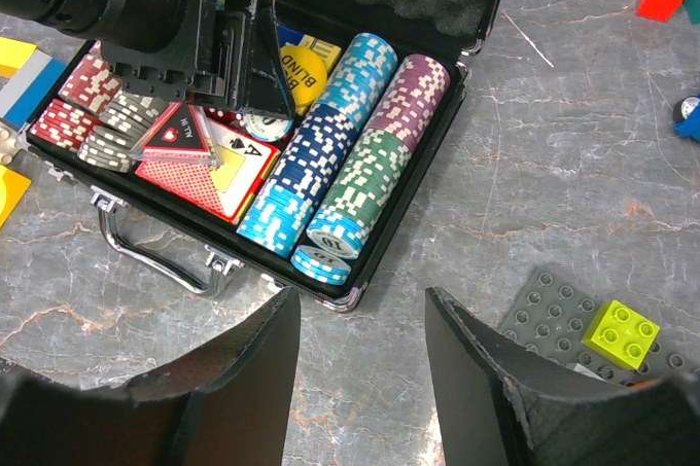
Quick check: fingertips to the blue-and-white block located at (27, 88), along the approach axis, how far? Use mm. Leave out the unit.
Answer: 242
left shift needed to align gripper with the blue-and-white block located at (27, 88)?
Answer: yep
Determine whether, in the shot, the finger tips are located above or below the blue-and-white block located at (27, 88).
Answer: below
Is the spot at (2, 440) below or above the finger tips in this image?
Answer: below
